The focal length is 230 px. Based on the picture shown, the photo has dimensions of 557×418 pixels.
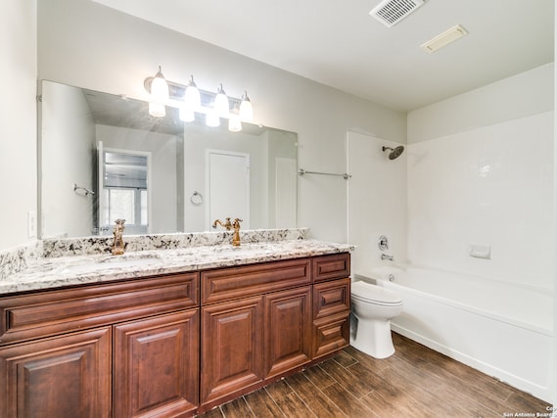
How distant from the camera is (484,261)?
95.1 inches

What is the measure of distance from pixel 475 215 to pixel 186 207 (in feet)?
9.49

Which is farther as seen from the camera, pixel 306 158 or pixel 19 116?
pixel 306 158

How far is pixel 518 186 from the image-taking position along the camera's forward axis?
2214 millimetres

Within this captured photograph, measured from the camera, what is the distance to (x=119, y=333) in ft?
3.26

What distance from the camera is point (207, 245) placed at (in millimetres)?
1721

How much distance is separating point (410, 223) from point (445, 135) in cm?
113

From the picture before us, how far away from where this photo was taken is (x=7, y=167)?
95 centimetres

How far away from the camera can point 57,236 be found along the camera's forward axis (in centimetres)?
127

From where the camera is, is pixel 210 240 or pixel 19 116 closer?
pixel 19 116

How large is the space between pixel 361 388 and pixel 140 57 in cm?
261

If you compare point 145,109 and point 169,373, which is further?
point 145,109

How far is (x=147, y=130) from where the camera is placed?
5.09ft

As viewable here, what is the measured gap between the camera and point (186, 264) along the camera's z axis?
1.14 m

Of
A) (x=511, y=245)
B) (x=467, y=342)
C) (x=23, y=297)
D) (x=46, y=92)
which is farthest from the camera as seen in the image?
(x=511, y=245)

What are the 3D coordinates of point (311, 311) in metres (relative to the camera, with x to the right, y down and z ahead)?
(0.23, 0.71, 1.59)

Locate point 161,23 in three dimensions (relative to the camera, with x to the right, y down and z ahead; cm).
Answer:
(-80, -126, 154)

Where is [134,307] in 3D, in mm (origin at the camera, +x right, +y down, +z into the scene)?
(-658, 450, 1028)

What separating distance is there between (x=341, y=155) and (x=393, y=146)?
94cm

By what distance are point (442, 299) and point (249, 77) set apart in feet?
8.01

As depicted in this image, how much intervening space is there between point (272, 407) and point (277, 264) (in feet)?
2.63

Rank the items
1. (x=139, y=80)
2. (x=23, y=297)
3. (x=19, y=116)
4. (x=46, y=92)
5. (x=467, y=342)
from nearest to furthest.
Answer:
(x=23, y=297) < (x=19, y=116) < (x=46, y=92) < (x=139, y=80) < (x=467, y=342)

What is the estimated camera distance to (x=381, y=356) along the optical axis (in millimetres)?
1813
